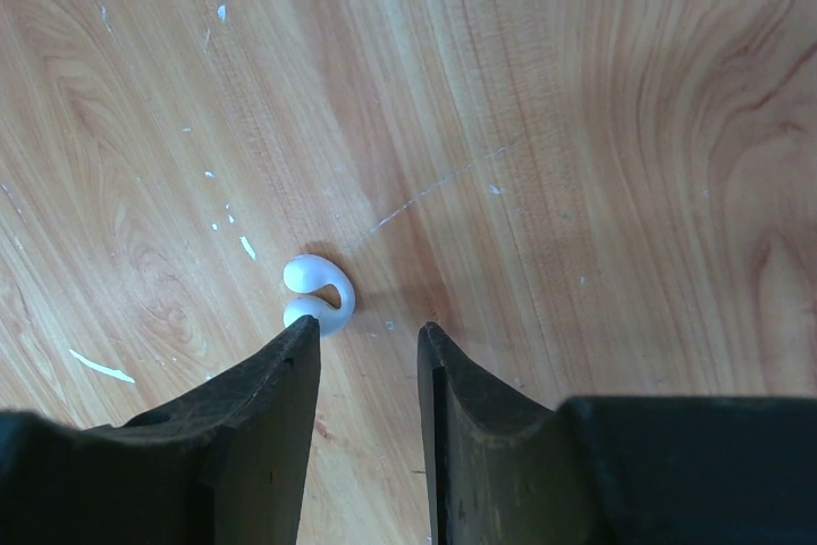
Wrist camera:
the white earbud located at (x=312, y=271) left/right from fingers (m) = 0.018 left
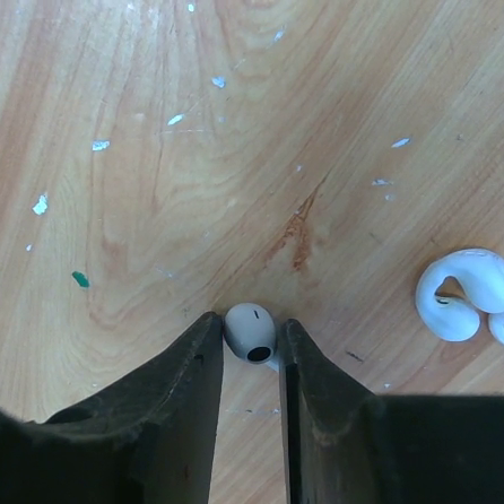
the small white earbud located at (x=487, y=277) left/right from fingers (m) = 0.061 right
